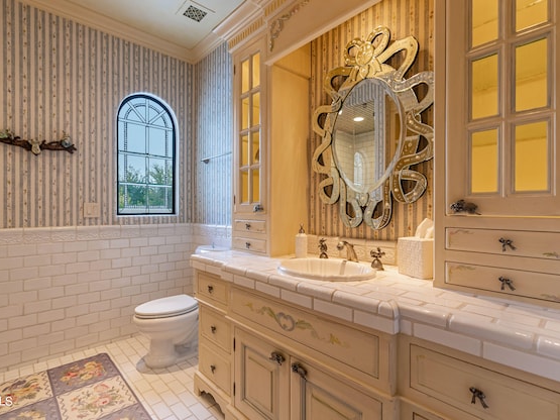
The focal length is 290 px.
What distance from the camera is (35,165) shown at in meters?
2.24

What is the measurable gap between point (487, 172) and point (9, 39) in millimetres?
3235

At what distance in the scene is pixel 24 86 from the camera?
2.19m

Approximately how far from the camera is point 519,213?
1.00 meters

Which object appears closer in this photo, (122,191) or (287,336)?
(287,336)

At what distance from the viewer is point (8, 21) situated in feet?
6.94

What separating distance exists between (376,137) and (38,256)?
8.80 feet

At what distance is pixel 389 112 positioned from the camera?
5.33 feet

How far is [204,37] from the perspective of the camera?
2.80 metres

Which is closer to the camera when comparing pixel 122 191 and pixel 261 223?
pixel 261 223

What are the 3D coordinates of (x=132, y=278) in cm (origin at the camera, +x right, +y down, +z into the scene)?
(-142, 65, 271)

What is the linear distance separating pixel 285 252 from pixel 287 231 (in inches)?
5.6

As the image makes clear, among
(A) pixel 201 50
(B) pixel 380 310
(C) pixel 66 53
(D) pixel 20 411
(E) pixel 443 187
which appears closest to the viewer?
(B) pixel 380 310

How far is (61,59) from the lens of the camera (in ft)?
7.65

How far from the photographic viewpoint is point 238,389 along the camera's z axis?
155 cm

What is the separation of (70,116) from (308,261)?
2.34 metres

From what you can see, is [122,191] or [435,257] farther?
[122,191]

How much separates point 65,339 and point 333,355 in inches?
95.9

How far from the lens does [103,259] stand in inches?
100

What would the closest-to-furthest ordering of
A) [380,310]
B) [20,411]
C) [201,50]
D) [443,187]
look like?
[380,310] → [443,187] → [20,411] → [201,50]

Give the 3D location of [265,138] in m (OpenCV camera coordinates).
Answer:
(-0.10, -0.47, 1.90)

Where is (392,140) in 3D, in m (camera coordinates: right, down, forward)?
(0.61, -0.38, 1.62)

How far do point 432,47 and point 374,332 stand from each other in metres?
1.36
